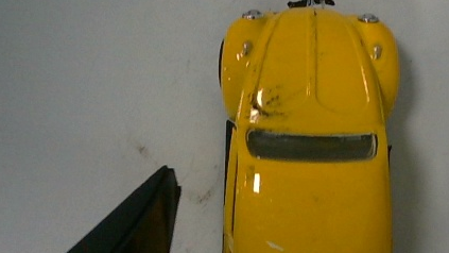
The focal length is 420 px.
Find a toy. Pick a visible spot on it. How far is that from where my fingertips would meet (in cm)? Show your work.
Where the fingertips would meet: pixel (318, 170), depth ~ 10.0 cm
Toy: pixel (309, 74), depth ~ 10.3 cm
Ahead = object depth - fingertip depth = 10.3 - 10.0 = 0.3 cm
Right of the fingertips ~ -0.2 cm
Down from the fingertips ~ -2.3 cm
Total distance = sqrt(ahead**2 + right**2 + down**2) = sqrt(0.3**2 + (-0.2)**2 + (-2.3)**2) = 2.3 cm
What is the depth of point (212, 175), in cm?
12.9
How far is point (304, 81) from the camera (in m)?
0.103
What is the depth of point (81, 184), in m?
0.127
